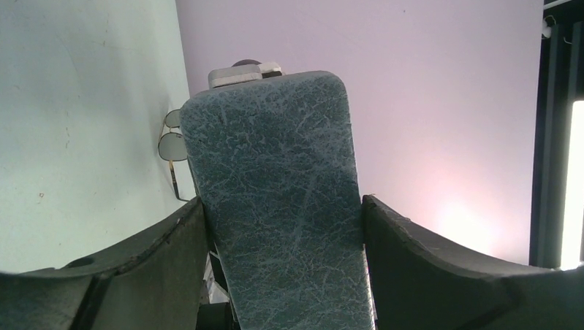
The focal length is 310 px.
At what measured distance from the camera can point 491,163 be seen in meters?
0.88

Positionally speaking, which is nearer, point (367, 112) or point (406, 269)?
point (406, 269)

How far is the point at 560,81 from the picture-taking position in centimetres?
197.4

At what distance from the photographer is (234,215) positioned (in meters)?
0.13

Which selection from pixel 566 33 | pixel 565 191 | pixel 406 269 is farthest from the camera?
pixel 565 191

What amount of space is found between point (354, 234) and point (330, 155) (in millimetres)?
36

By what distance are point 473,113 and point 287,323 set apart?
0.89 meters

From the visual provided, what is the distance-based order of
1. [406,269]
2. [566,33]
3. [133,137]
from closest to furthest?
[406,269] → [133,137] → [566,33]

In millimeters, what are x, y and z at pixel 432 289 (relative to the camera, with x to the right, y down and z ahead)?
(31, 27, 68)

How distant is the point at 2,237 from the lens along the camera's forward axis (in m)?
0.22

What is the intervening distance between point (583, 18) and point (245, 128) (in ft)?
8.02

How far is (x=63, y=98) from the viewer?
0.969 ft

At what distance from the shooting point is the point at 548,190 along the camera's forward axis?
219.2 cm

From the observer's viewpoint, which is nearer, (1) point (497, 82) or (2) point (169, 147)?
(2) point (169, 147)

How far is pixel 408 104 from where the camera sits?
2.746ft

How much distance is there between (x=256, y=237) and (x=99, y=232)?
0.28m

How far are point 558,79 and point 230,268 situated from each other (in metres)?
2.59

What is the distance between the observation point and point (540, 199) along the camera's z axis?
220.8cm

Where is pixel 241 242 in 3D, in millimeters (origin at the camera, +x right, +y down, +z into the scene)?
(-21, 33, 133)

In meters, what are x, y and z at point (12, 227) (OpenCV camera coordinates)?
(-0.204, 0.046, 0.226)

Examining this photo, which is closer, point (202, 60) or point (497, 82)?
point (202, 60)

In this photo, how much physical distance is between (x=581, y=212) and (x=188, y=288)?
8.793ft

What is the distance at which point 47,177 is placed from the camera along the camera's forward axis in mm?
264
